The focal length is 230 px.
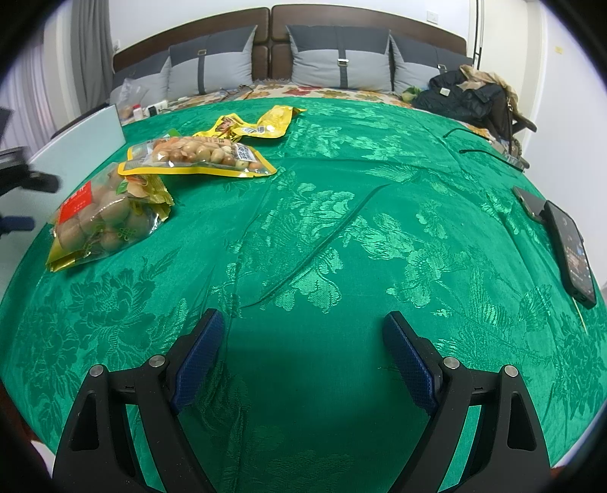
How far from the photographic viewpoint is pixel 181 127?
14.50 inches

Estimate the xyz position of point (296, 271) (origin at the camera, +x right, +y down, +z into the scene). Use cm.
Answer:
(-0.3, 1.2, 14.2)

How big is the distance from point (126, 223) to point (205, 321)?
0.370 ft

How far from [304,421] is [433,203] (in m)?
0.203

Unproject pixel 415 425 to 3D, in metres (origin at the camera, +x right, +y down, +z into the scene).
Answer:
(0.055, 0.084, 0.079)

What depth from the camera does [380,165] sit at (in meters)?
0.236

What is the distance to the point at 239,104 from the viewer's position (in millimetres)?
465

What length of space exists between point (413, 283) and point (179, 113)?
63.6 cm

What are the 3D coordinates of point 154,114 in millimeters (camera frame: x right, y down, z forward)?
(-720, -672, 845)

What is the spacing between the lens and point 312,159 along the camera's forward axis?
9.51 inches

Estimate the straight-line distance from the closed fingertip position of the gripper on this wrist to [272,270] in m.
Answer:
0.033

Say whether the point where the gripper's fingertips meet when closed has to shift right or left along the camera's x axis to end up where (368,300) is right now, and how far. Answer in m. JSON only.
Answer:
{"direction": "right", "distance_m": 0.038}

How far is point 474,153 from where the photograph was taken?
0.303 m

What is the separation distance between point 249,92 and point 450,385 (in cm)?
121.6

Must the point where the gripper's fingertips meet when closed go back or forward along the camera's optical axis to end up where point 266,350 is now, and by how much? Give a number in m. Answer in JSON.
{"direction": "back", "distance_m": 0.020}

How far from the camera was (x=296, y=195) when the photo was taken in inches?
7.65

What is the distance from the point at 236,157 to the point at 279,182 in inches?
1.94

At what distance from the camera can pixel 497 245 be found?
155 mm

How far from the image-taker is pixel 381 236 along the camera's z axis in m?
0.162

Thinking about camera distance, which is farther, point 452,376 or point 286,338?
point 286,338

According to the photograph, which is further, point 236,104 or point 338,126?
point 236,104

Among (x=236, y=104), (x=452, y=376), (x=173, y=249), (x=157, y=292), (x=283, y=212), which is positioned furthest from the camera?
(x=236, y=104)

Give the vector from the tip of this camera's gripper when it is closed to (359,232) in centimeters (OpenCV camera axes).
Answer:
(4.2, -5.0, 3.5)

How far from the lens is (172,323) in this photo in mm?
116

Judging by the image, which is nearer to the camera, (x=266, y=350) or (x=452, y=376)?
(x=452, y=376)

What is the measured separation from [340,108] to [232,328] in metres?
0.465

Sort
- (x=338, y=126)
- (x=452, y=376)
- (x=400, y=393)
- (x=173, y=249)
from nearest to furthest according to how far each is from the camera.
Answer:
(x=452, y=376), (x=400, y=393), (x=173, y=249), (x=338, y=126)
